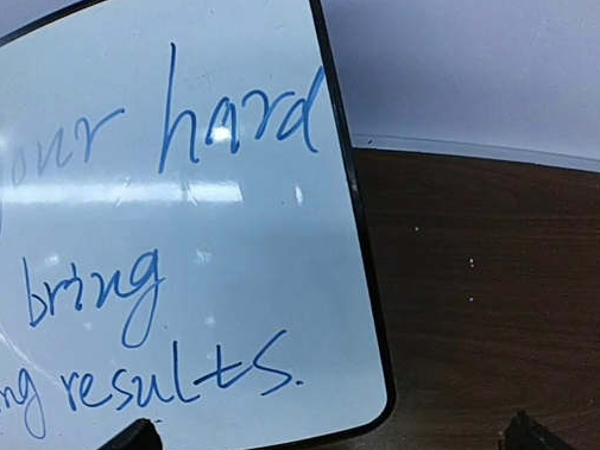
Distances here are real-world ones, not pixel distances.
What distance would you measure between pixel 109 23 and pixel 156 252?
13.0 cm

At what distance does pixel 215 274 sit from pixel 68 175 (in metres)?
0.10

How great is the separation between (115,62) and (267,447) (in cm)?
24.9

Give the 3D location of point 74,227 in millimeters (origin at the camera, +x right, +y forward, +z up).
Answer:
(-129, 205, -1)

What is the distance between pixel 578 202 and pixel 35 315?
0.49 meters

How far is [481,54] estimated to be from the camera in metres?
0.33

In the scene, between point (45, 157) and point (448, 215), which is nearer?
point (45, 157)

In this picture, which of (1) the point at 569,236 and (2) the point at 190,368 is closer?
(2) the point at 190,368

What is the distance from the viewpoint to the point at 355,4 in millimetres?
320

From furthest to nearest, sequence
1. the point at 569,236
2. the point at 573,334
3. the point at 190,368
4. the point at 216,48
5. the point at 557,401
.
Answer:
1. the point at 569,236
2. the point at 573,334
3. the point at 557,401
4. the point at 190,368
5. the point at 216,48

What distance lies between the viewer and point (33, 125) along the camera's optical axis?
0.19 m

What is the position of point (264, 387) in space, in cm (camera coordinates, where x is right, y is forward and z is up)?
(-2.2, 22.8, -9.7)

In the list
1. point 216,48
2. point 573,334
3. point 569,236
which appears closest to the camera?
point 216,48

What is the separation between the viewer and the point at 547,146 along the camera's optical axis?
405 millimetres

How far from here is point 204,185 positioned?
20.6 centimetres

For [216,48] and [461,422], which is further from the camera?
[461,422]

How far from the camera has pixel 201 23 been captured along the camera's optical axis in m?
0.19

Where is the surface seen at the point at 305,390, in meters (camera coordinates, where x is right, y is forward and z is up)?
(0.003, 0.230, -0.099)

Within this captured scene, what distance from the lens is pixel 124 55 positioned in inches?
7.51

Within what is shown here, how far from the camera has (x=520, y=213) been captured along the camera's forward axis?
0.36m

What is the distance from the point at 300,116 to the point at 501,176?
0.28 metres

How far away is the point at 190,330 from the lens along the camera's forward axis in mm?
220

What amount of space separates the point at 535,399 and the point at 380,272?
16.9 centimetres
